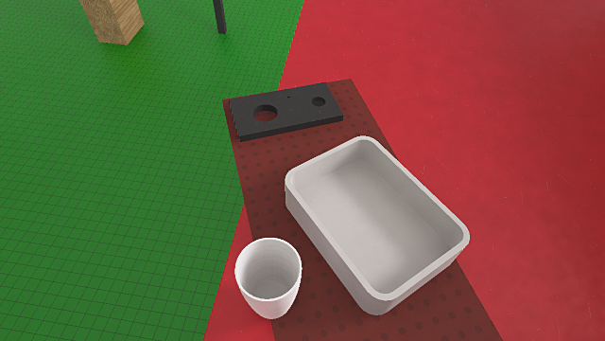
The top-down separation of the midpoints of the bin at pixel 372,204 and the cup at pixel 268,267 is 18.8 cm.
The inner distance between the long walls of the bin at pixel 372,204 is 16.4 cm.
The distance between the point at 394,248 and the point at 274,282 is 18.8 cm.
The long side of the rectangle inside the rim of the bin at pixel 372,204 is 22.5 cm.
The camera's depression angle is 52 deg.
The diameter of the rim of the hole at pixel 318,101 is 3.0 cm.
